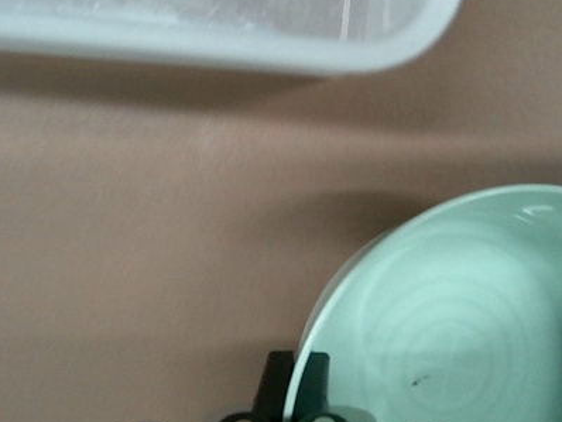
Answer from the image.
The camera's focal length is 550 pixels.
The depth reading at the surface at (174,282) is 194 mm.
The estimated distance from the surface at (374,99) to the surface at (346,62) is 49 mm.
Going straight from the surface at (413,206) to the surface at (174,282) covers 86 mm.
